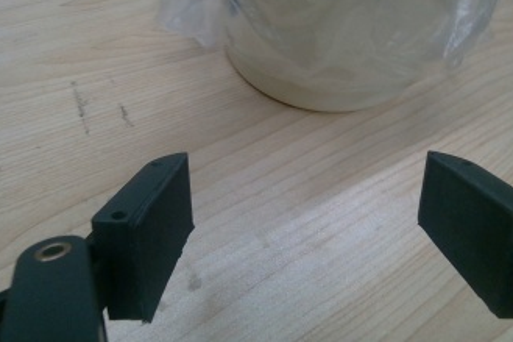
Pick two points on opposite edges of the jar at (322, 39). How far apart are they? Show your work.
Real size ≈ 12.9 cm
Edges: (226, 39), (473, 39)
Size in the image = 473 − 226 = 247 px
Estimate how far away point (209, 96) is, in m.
0.201
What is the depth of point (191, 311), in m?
0.139
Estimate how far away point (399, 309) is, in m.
0.144
